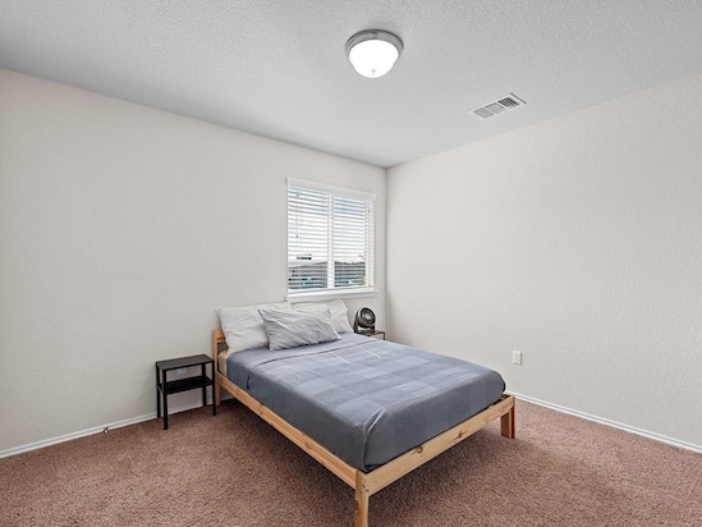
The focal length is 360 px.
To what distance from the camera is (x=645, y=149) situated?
2652 millimetres

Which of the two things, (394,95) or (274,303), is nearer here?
(394,95)

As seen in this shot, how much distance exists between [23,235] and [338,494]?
2647 mm

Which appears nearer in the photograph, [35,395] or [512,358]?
[35,395]

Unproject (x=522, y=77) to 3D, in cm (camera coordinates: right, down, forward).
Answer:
(119, -129, 249)

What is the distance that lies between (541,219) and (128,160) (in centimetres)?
355

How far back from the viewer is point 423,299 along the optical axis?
14.2 ft

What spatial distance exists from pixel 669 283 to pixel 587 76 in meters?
1.58

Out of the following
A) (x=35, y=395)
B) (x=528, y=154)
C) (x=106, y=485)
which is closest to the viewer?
(x=106, y=485)

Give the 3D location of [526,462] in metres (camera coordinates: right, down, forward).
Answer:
(1.13, 1.28, 2.28)

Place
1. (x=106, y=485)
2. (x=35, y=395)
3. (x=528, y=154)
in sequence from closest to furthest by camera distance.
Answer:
(x=106, y=485) < (x=35, y=395) < (x=528, y=154)

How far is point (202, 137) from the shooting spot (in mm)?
3258

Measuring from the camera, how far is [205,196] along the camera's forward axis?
327 cm

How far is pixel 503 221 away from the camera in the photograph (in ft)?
11.6

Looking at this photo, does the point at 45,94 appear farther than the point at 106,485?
Yes

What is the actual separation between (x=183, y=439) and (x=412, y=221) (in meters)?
3.24

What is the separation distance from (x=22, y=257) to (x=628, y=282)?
172 inches

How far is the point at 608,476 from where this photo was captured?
2.13 m

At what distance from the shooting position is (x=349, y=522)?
1.76 metres

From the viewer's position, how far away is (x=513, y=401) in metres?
2.61

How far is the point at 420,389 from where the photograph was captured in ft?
7.11

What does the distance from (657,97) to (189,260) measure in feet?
12.7

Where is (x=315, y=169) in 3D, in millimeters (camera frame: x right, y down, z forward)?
(-402, -1063, 4066)
